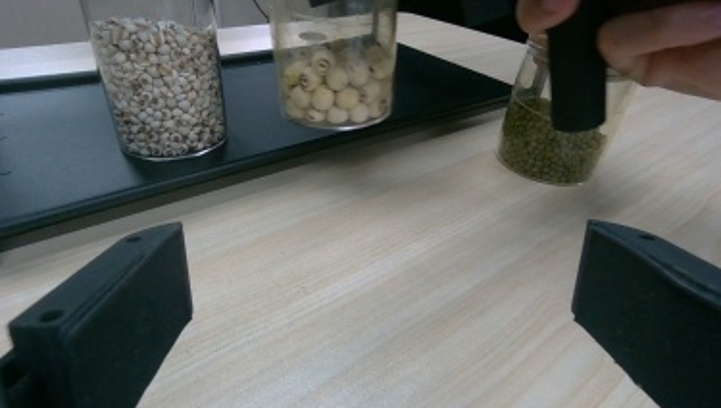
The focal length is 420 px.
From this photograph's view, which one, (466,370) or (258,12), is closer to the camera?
(466,370)

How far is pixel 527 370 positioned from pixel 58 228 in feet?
0.707

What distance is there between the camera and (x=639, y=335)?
0.254ft

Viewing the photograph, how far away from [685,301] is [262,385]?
0.120 m

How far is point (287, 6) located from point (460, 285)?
0.560ft

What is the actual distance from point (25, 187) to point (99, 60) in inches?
2.94

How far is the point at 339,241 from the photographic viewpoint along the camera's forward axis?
20.5 cm

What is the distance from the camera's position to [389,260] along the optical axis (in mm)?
196

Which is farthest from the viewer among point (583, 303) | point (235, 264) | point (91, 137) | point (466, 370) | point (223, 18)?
point (223, 18)

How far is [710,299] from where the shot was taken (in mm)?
64

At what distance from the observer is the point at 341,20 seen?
222 millimetres

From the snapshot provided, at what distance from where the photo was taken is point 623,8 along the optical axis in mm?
213

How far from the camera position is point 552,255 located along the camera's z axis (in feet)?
0.680

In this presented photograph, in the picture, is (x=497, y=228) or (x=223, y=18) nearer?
(x=497, y=228)

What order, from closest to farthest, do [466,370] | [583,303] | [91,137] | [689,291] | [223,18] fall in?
[689,291] < [583,303] < [466,370] < [91,137] < [223,18]

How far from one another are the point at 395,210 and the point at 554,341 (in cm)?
10.0

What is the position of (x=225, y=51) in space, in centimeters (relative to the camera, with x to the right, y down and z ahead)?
(-14.9, -16.9, 45.7)

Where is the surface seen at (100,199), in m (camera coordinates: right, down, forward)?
(-0.124, -0.002, 0.194)

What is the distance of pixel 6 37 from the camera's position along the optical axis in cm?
125.0

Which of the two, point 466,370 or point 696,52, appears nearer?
point 466,370

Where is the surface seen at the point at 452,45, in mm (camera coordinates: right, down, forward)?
(120, -207, 549)

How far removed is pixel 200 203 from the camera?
22.3cm

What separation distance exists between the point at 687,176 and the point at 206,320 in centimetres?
31.5
